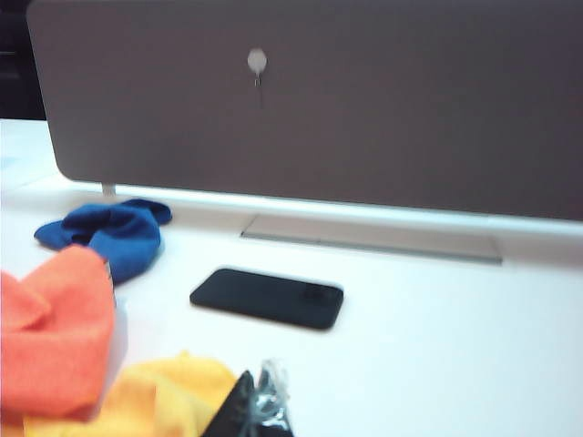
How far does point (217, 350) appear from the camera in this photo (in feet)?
1.273

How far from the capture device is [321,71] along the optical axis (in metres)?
0.635

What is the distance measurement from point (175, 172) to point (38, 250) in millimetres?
258

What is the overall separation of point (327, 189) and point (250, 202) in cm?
15.7

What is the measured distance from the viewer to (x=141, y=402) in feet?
0.951

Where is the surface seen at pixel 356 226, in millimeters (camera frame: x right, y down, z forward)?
(98, 15, 676)

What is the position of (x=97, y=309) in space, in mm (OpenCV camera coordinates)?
(-180, 84, 375)

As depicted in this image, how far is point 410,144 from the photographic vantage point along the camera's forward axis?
2.122 feet

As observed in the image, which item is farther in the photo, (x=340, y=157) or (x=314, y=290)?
(x=340, y=157)

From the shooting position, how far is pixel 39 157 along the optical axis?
106.4 centimetres

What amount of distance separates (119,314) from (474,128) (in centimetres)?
53.9

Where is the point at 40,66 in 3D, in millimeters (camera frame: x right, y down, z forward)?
(-452, -267, 732)

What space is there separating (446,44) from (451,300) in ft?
1.175

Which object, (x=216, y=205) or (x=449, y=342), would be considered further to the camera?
(x=216, y=205)

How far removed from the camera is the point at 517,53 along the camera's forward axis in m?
0.569

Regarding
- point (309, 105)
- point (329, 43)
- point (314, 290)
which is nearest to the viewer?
point (314, 290)

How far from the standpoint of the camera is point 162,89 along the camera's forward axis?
701mm

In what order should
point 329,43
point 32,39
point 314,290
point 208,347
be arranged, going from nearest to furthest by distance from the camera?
point 208,347 < point 314,290 < point 329,43 < point 32,39

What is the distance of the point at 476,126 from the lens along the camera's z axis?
617 millimetres

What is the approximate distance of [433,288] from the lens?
496mm

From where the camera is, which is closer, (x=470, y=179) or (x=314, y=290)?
(x=314, y=290)

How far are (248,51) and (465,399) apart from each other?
1.818 ft

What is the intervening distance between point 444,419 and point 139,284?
1.175ft
